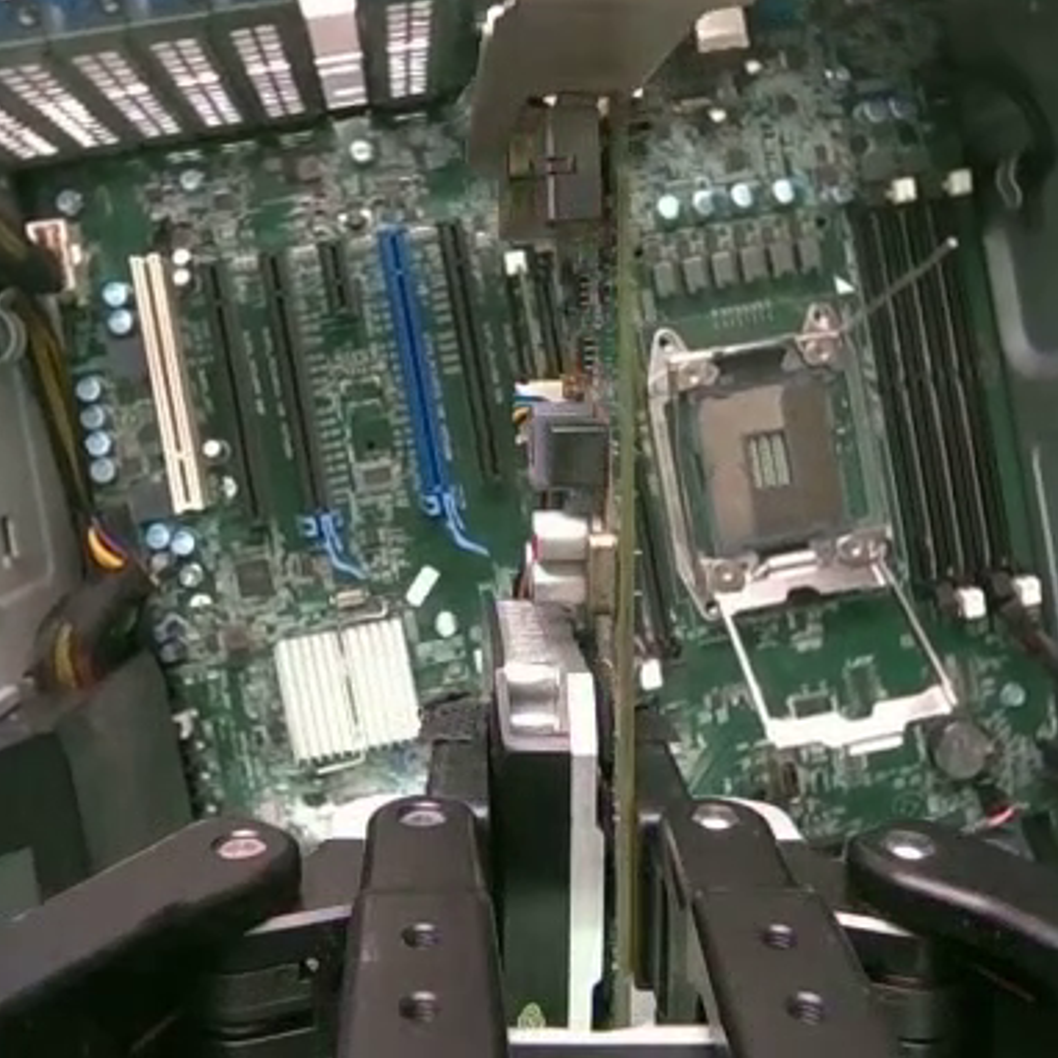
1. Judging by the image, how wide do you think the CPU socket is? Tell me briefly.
7.9 cm or so.
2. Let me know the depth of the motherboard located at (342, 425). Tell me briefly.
Close to 37.5 cm.
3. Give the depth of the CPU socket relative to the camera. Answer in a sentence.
Its depth is about 38.3 cm.
